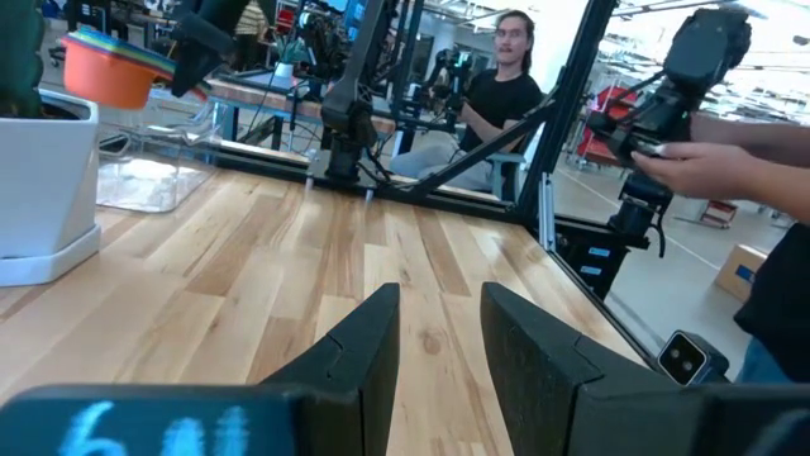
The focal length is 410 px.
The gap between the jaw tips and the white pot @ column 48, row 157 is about 35.6 cm.
